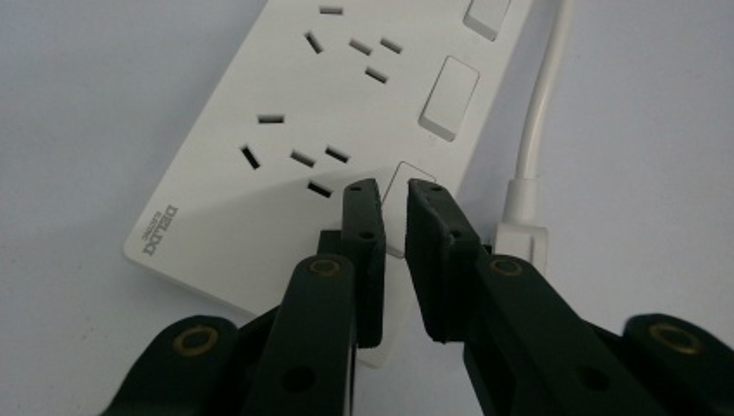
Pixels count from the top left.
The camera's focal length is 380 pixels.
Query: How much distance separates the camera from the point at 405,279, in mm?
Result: 106
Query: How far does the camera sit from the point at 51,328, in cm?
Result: 12
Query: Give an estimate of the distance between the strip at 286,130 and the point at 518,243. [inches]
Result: 3
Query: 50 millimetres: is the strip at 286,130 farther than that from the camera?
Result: yes
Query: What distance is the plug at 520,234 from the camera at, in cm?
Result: 12
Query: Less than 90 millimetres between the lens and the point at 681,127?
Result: no
